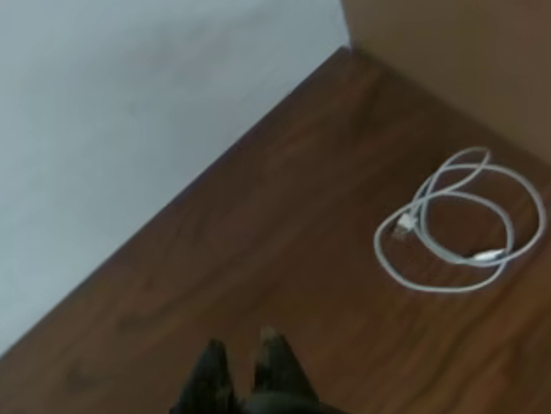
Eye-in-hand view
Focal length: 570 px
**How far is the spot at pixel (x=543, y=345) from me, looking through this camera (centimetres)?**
Around 47.1 centimetres.

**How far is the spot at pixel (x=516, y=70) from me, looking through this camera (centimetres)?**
Around 47.5 centimetres.

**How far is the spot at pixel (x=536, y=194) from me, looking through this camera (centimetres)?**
Around 52.9 centimetres.

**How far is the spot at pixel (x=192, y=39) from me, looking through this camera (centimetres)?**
Around 50.7 centimetres.

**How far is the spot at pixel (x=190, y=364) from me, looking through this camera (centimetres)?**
Around 53.0 centimetres.

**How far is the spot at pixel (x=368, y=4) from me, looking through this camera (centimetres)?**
Around 57.1 centimetres.

